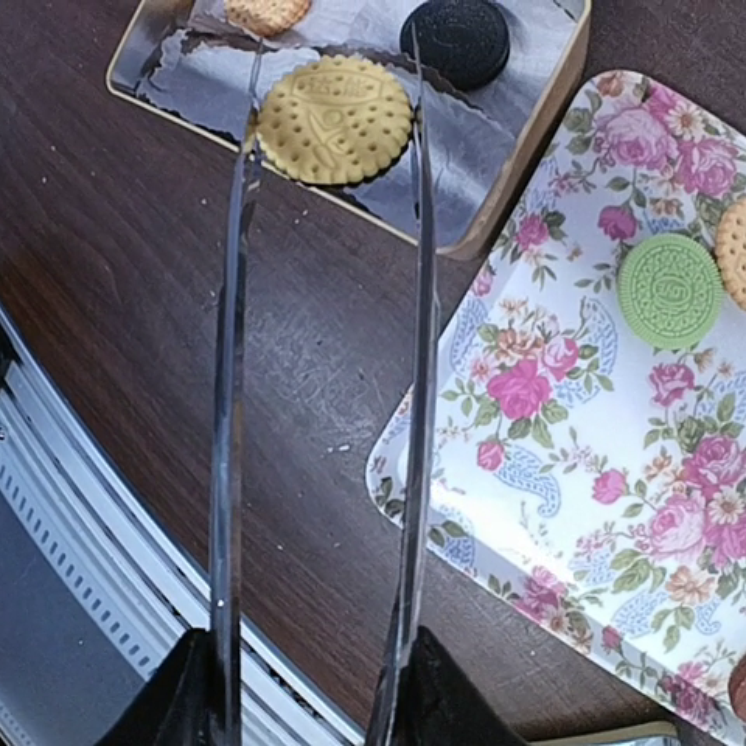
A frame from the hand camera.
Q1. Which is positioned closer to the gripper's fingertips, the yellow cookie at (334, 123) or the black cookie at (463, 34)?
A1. the yellow cookie

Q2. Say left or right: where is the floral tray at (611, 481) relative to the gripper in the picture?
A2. right

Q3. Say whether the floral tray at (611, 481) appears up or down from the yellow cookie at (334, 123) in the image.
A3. down

